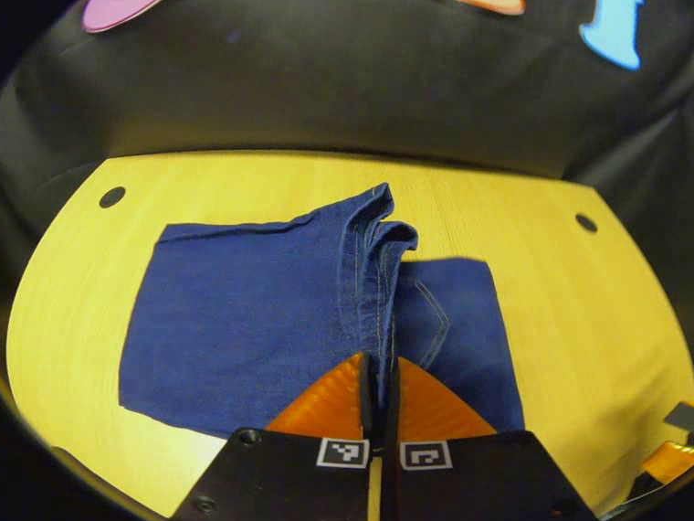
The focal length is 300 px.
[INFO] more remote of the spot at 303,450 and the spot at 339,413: the spot at 339,413
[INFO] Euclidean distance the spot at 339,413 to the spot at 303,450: 31 mm
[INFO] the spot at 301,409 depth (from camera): 103 mm
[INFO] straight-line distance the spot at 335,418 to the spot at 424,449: 38 mm
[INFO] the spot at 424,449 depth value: 70 mm
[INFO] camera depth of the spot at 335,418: 97 mm
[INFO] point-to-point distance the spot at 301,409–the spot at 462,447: 64 mm
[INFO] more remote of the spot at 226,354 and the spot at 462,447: the spot at 226,354
